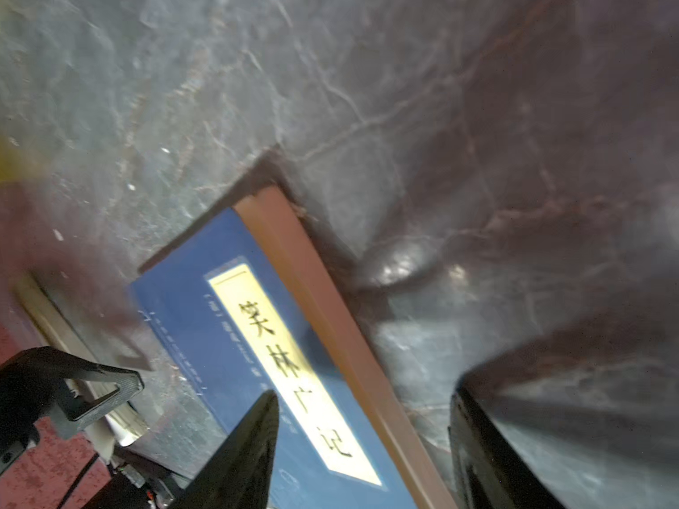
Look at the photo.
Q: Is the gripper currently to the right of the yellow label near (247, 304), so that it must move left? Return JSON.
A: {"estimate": true}
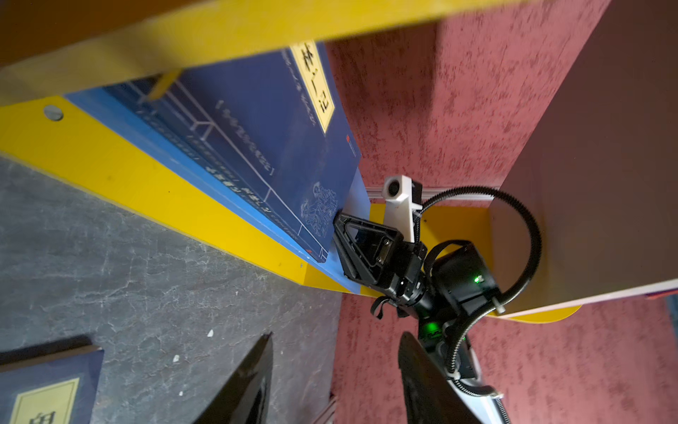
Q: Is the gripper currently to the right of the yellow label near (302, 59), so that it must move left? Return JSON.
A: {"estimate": true}
